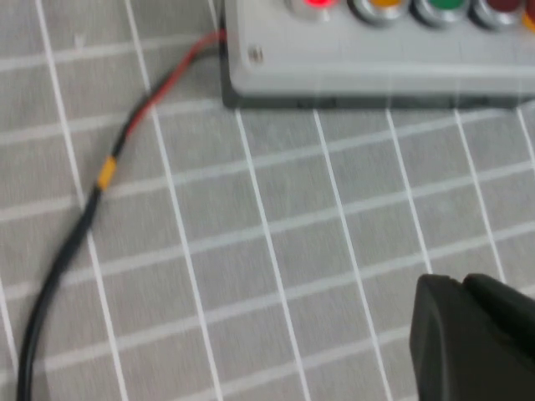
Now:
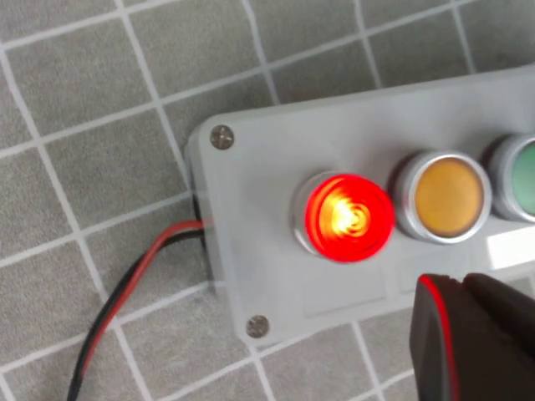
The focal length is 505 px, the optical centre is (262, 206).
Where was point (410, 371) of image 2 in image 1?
[367, 203]
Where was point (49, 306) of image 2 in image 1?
[110, 90]
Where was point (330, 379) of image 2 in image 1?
[304, 194]
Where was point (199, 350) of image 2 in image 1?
[210, 148]
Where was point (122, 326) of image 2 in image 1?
[159, 117]
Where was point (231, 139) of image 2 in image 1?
out of view
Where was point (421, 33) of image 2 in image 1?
out of view
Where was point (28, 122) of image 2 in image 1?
out of view
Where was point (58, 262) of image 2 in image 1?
[121, 62]
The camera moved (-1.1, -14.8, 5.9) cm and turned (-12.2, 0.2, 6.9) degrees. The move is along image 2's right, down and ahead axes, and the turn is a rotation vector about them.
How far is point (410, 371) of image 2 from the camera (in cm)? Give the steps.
Same point in image 1: (367, 203)
Lens distortion: small
Corrected for the turn = (367, 203) rotated by (12.2, -0.2, -6.9) degrees = (360, 81)
Shift in y = 81 − 371 = -290 px
Pixels from centre = 81 − 206 = -125 px
Depth = (focal length × move down − pixels from centre × move ahead) ÷ shift = (505 × (-14.8) − (-125) × 5.9) ÷ (-290) = (-7474 − (-737.5)) ÷ (-290) = -6736.5 ÷ (-290) = 23.2 cm
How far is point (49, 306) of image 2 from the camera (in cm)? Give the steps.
Same point in image 1: (110, 90)
Lens distortion: small
Corrected for the turn = (110, 90) rotated by (12.2, -0.2, -6.9) degrees = (76, -9)
Shift in y = -9 − 306 = -315 px
Pixels from centre = -9 − 206 = -215 px
Depth = (focal length × move down − pixels from centre × move ahead) ÷ shift = (505 × (-14.8) − (-215) × 5.9) ÷ (-315) = (-7474 − (-1268.5)) ÷ (-315) = -6205.5 ÷ (-315) = 19.7 cm
